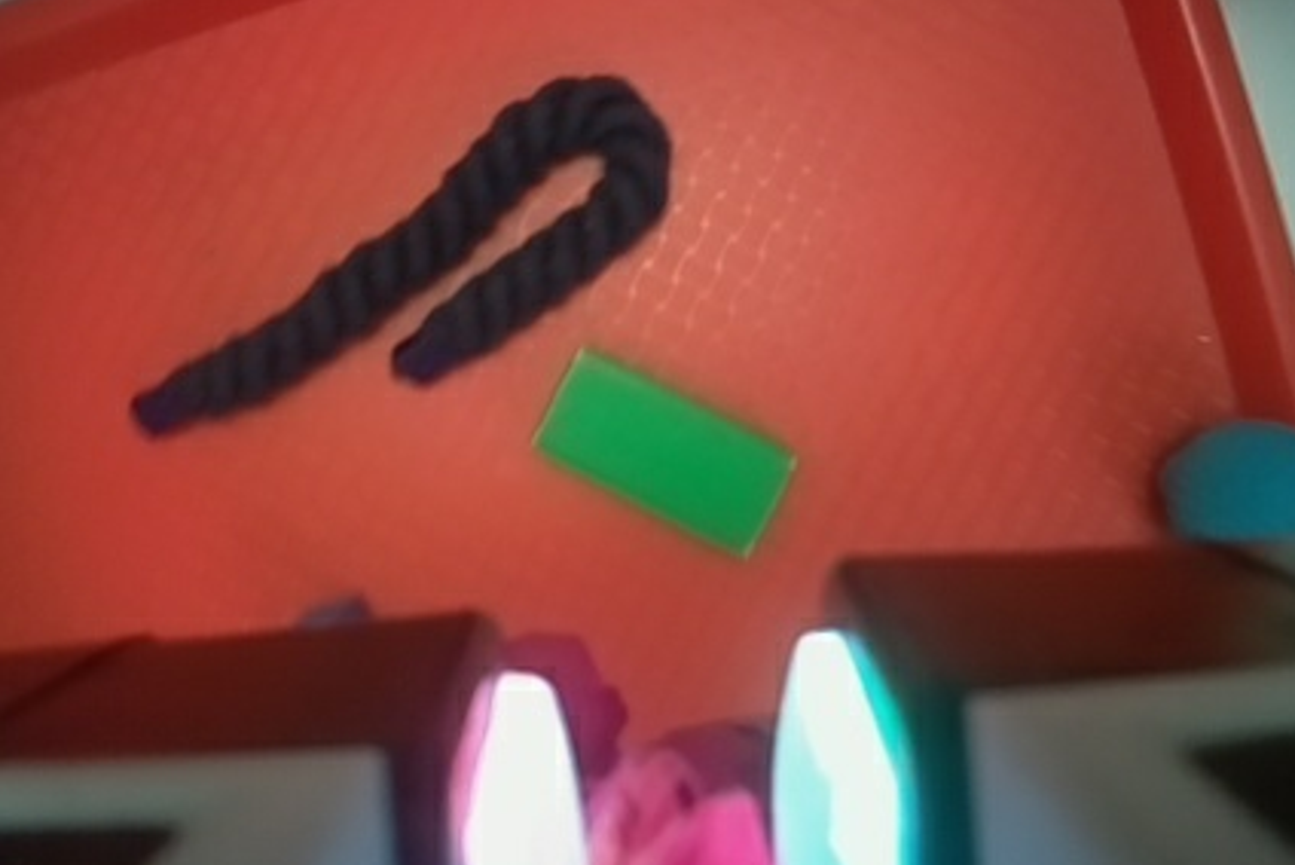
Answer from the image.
Question: What is the real-world size of the green block at its longest?
Answer: 2.3 in.

Question: The green block: how wide?
Answer: 1.1 in.

